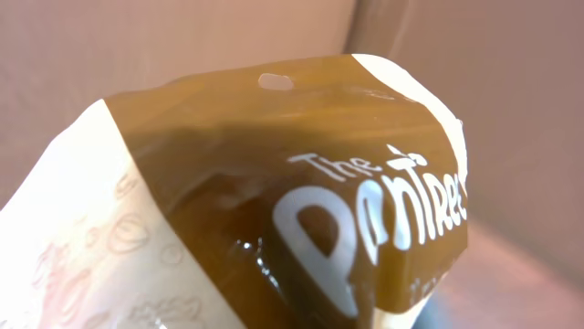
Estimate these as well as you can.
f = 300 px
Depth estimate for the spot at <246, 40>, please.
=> 48.2cm
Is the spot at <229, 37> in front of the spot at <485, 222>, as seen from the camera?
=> yes
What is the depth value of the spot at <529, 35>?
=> 37.4cm
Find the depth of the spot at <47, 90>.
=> 39.3cm
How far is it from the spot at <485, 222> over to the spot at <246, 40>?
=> 56.6cm
